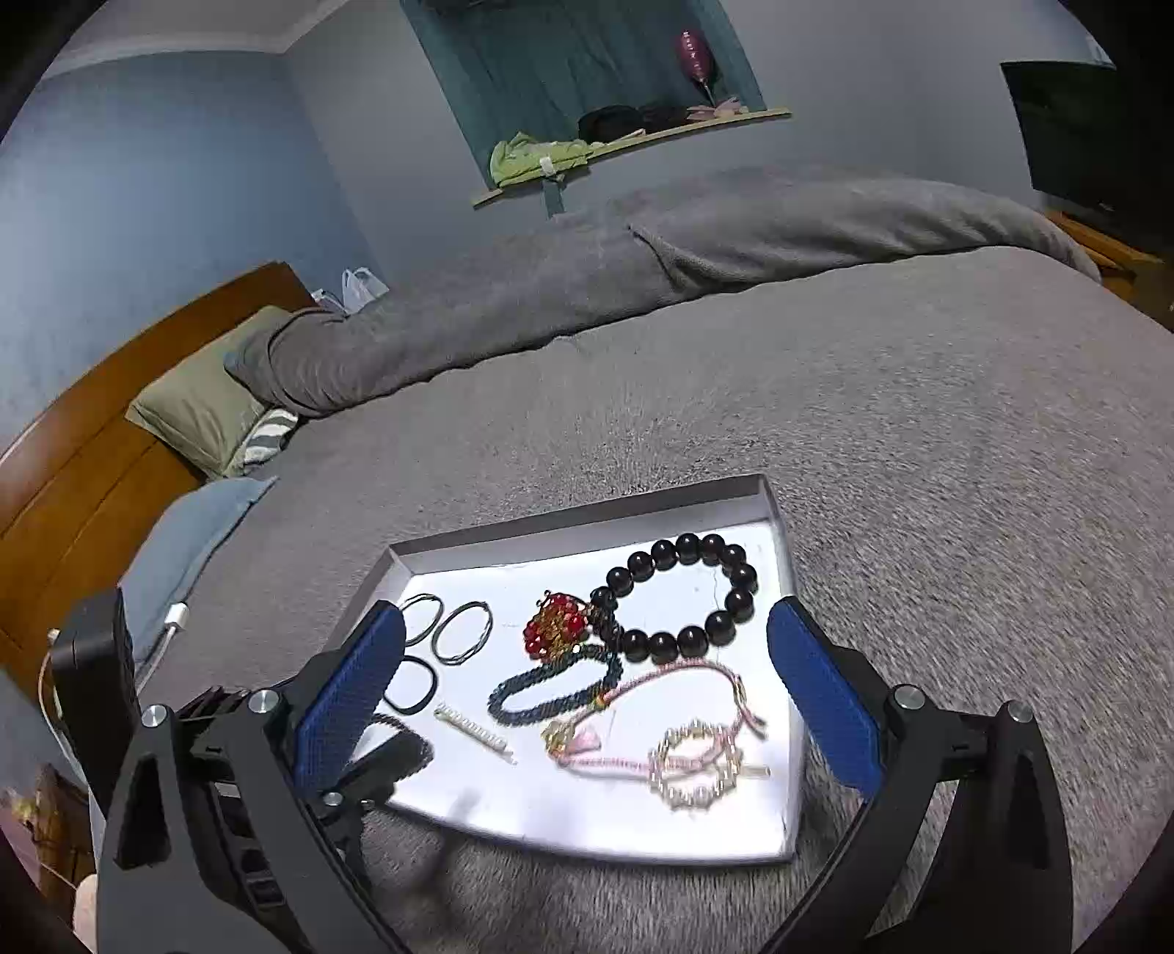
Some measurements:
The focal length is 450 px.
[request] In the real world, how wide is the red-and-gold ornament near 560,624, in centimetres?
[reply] 3.0 centimetres.
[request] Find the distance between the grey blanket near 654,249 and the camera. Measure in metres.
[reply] 0.611 metres.
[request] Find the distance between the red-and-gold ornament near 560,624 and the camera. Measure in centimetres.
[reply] 23.7 centimetres.
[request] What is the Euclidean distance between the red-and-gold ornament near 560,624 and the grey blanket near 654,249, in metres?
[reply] 0.579 metres.
